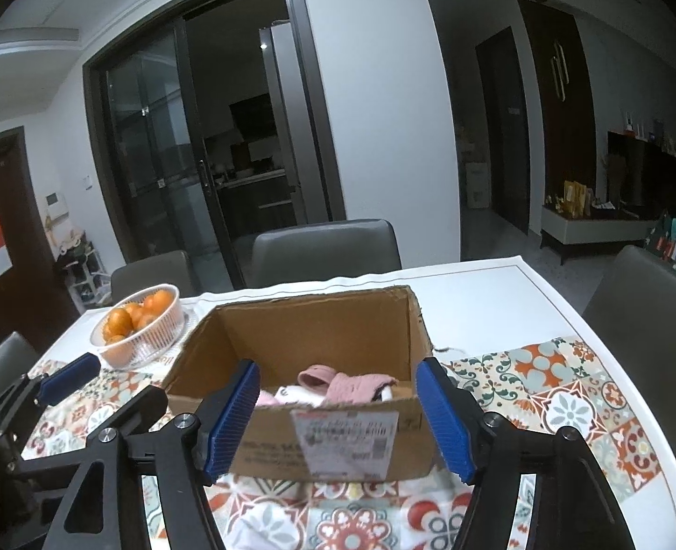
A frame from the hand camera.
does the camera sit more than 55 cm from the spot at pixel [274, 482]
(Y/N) N.
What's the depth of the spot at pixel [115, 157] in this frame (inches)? 53.9 in.
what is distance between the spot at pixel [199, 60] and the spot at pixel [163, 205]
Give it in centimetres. 211.4 cm.
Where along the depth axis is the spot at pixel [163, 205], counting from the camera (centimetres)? 154.1 cm.
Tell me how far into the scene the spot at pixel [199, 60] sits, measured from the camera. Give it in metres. 2.254 m.
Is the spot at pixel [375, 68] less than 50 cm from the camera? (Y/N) N.
